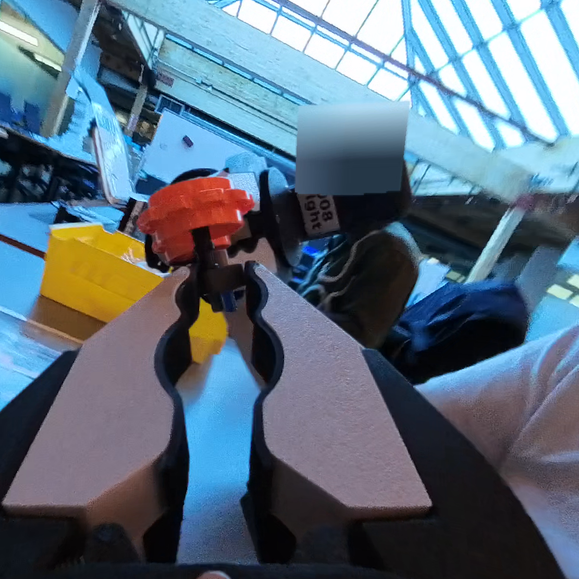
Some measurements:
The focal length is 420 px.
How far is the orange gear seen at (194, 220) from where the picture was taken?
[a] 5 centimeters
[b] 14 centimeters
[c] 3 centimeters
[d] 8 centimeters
b
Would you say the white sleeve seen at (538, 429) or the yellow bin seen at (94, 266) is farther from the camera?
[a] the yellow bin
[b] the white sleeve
a
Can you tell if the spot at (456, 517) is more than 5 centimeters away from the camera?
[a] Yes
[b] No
a
